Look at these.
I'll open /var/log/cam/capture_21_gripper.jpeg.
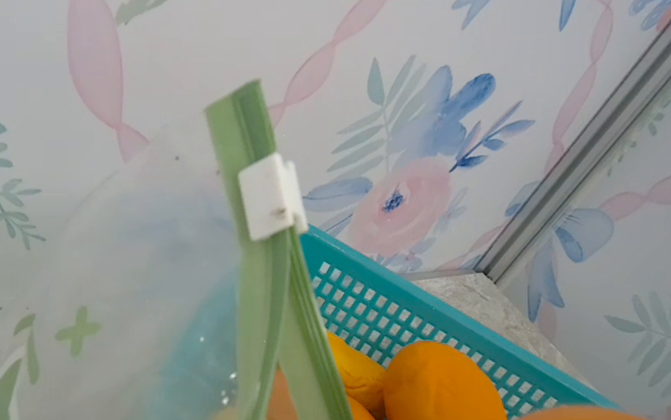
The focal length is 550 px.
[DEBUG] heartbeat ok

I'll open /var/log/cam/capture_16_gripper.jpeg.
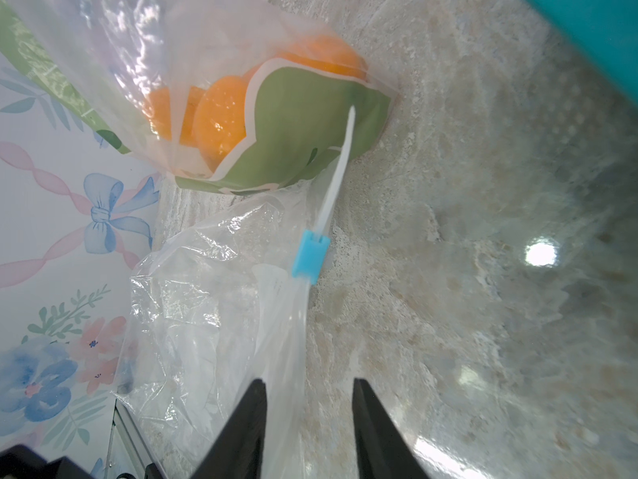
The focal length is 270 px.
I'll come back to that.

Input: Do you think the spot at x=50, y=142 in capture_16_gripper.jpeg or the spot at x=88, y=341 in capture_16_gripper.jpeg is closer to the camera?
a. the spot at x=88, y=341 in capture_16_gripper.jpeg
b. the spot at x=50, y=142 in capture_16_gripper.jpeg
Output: b.
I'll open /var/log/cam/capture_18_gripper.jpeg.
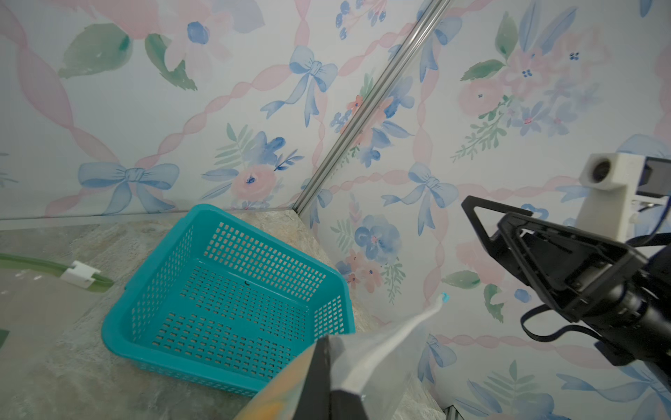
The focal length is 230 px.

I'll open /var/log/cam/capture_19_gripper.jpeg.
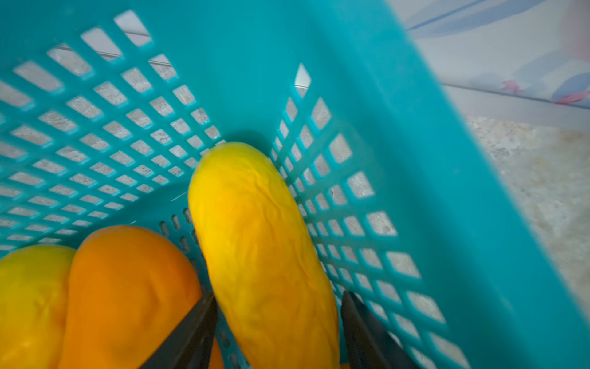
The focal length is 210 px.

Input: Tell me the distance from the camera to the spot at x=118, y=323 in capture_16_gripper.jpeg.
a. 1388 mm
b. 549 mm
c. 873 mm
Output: b.
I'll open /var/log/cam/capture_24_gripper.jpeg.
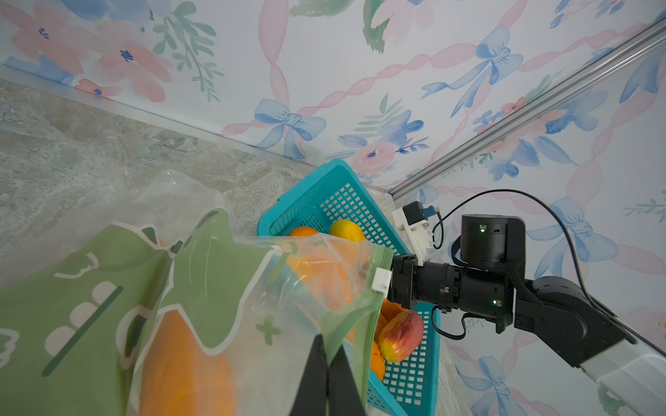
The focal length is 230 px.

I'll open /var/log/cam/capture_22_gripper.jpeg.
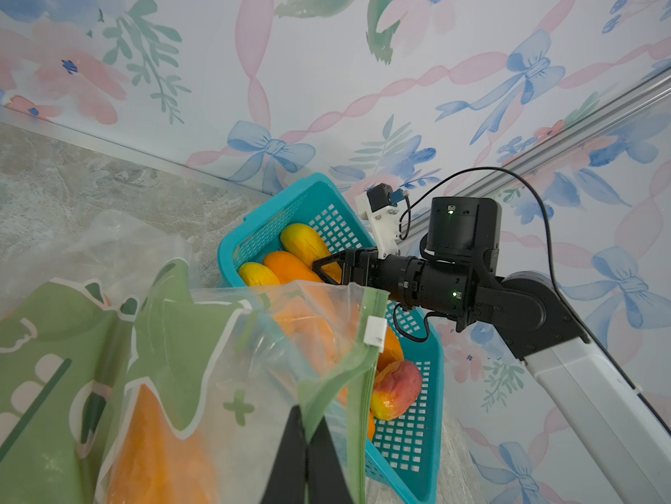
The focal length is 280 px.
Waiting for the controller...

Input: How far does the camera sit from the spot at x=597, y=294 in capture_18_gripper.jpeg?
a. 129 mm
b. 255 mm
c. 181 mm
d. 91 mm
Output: c.
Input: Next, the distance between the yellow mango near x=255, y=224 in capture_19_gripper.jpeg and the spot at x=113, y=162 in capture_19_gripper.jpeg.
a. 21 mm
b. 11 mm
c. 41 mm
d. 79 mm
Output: d.
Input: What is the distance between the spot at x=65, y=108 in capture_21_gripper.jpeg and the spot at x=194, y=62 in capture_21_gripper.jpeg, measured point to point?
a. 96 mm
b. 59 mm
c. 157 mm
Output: a.
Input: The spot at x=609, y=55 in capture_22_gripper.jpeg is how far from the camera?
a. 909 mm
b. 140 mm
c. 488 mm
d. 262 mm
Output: c.
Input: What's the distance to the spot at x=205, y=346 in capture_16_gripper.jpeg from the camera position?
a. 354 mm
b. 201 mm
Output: a.
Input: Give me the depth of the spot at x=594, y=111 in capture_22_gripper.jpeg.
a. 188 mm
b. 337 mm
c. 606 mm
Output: c.
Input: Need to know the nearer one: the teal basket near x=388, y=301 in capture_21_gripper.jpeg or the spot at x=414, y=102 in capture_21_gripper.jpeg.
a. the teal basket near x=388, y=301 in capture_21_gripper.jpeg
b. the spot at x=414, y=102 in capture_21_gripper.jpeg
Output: a.
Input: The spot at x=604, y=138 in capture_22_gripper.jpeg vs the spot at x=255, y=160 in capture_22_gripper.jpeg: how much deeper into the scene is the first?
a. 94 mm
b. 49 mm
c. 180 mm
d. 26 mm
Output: c.
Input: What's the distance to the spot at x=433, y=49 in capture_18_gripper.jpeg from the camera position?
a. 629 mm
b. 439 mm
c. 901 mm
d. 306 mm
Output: a.
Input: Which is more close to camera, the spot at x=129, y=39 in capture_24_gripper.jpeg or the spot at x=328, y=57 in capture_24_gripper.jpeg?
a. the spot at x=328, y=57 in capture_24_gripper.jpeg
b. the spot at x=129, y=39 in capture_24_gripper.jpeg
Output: b.
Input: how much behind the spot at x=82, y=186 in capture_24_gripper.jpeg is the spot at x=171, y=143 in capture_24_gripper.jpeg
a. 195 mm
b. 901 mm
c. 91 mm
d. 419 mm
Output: c.
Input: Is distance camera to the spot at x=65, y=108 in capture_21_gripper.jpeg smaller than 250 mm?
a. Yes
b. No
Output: b.
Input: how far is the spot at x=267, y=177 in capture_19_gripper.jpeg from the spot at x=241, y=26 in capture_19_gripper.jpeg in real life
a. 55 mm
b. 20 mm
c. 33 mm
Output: a.
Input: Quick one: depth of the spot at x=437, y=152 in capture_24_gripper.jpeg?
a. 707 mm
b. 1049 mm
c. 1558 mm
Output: a.
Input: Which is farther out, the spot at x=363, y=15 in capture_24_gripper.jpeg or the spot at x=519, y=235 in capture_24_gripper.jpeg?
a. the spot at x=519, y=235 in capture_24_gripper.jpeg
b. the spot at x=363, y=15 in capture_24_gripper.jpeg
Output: b.
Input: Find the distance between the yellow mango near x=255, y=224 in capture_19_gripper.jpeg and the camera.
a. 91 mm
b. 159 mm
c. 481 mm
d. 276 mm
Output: a.
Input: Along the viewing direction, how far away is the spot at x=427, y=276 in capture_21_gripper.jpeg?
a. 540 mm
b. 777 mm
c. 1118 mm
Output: b.
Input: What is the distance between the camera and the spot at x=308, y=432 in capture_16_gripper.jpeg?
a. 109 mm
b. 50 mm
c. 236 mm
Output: c.
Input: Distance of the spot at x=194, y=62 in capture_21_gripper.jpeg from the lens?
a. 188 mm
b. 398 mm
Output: b.
